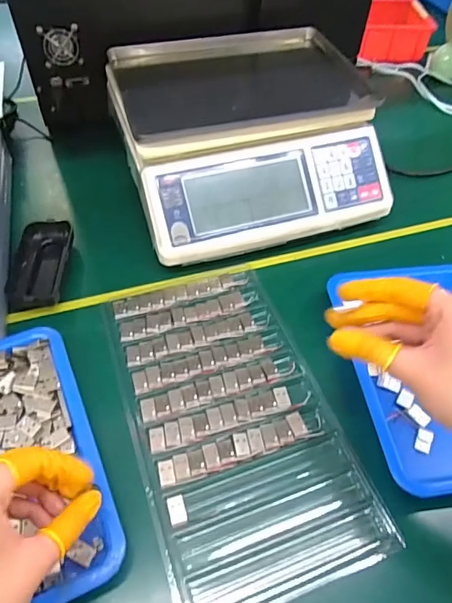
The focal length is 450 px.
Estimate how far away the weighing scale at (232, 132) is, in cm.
54.5
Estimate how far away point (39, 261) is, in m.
0.460
